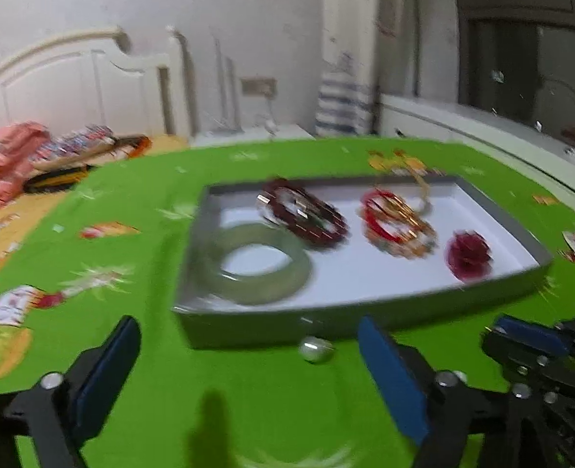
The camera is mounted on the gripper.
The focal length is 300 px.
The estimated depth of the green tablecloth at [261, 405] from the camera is 13.3 cm.
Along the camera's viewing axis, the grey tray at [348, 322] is 16.1 cm out.
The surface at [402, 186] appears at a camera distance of 31.1 cm.
